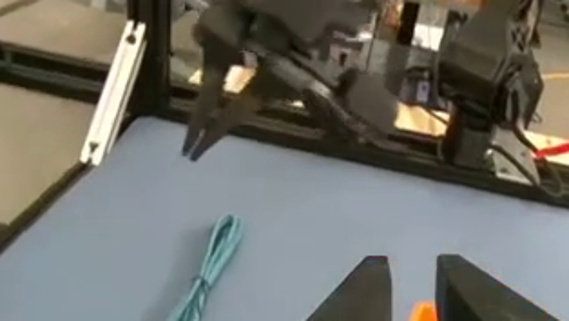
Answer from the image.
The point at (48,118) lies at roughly 2196 millimeters from the camera.
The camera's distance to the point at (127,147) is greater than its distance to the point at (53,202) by 84 millimeters.
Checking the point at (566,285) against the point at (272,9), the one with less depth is the point at (272,9).
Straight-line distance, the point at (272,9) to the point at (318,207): 268 millimeters.
